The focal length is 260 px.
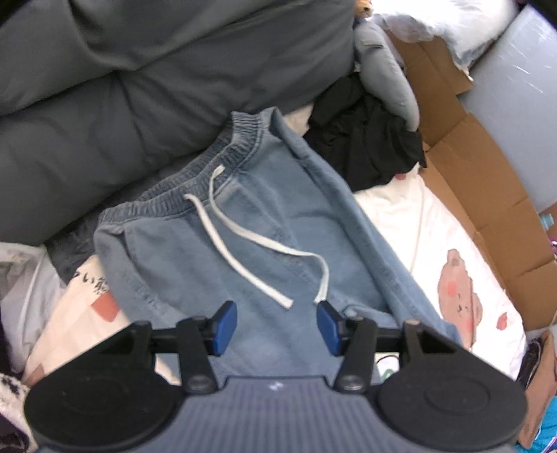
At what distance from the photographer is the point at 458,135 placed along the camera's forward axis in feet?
1.809

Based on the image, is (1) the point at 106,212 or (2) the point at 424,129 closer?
(1) the point at 106,212

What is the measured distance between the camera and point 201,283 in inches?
11.85

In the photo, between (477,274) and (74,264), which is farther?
(477,274)

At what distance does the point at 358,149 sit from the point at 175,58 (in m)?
0.336

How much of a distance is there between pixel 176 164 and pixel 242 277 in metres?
0.210

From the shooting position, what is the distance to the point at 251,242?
34.9 centimetres

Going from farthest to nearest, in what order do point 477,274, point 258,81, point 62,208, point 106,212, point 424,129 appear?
point 424,129 → point 477,274 → point 258,81 → point 106,212 → point 62,208

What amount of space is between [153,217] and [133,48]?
21.1 cm

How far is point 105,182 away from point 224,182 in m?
0.173

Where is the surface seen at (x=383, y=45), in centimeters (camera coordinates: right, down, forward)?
(21.4, -40.2, 36.5)

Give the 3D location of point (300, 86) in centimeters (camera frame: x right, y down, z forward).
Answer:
(4.1, -28.2, 39.4)

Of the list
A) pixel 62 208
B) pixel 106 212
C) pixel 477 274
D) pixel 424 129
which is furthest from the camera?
pixel 424 129

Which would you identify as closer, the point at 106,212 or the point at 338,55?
the point at 106,212

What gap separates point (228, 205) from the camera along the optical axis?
0.360 m

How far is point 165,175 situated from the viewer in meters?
0.361

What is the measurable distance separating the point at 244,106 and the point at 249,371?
38.5 cm

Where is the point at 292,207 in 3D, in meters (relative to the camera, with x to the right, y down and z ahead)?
(0.023, -0.056, 0.388)

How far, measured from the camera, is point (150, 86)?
0.237 m

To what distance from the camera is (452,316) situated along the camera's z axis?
1.418 ft

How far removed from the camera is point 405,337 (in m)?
0.077

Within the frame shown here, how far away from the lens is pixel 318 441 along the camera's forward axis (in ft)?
0.124

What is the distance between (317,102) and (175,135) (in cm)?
27.2
